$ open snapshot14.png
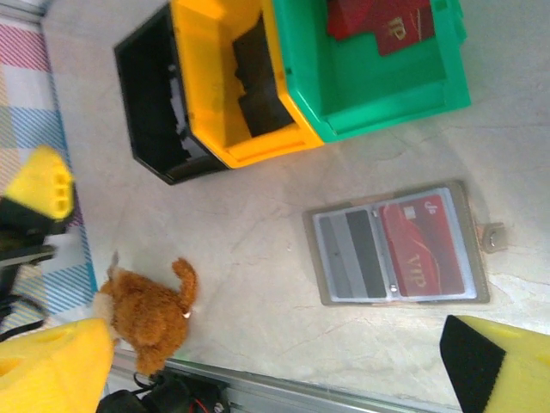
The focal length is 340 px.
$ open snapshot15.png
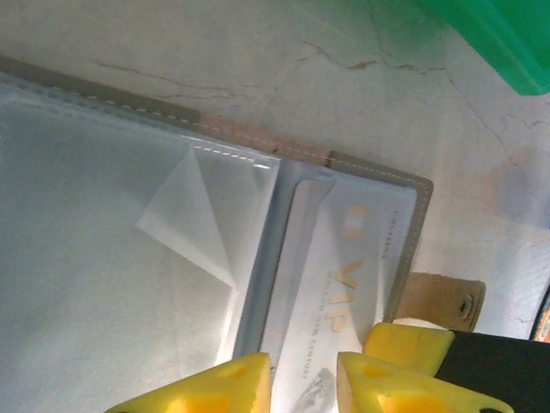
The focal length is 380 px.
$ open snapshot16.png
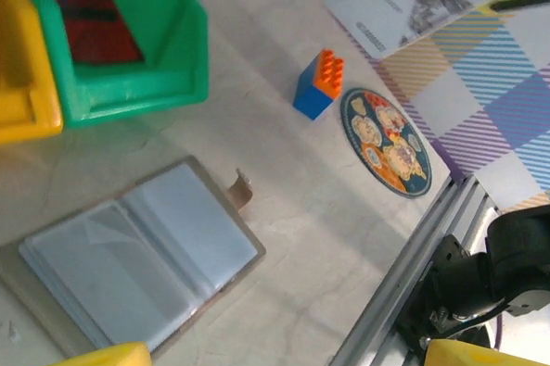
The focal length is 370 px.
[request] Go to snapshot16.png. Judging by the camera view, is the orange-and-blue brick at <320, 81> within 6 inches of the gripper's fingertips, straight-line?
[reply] No
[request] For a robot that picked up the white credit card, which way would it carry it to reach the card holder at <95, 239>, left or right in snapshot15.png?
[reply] Left
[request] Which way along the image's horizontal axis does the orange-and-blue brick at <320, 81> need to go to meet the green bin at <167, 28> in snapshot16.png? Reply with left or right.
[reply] Left
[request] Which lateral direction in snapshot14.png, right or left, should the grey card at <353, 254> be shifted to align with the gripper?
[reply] Left
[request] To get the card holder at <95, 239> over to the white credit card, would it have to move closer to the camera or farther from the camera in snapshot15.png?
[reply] Farther
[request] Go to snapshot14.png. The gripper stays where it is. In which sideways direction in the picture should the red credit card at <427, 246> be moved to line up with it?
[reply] Left
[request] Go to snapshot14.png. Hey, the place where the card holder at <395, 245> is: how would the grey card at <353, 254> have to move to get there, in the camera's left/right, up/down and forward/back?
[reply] Right by 1.3 inches / up by 0.5 inches / back by 1.0 inches
